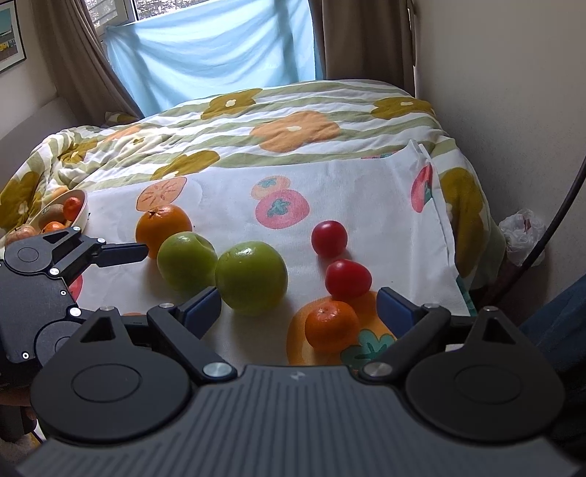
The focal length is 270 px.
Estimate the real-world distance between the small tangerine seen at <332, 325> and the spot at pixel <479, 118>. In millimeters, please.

894

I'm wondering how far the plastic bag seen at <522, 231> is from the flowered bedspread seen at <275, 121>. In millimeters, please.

821

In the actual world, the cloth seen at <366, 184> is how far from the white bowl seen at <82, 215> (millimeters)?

385

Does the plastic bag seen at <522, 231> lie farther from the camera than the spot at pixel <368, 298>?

yes

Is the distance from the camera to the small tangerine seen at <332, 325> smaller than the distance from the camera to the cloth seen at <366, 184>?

yes

